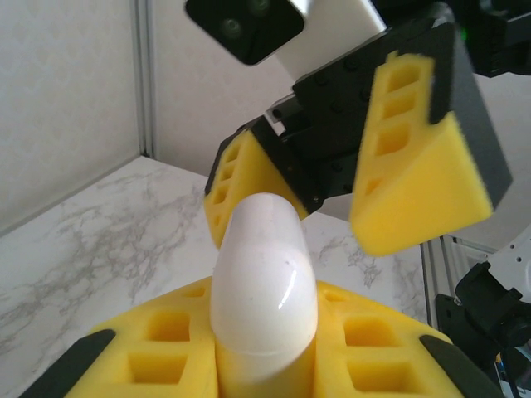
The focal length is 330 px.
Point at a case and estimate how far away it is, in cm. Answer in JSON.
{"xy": [264, 274], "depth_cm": 5.9}
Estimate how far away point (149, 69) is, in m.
0.789
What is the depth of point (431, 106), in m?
0.085
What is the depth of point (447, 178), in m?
0.083
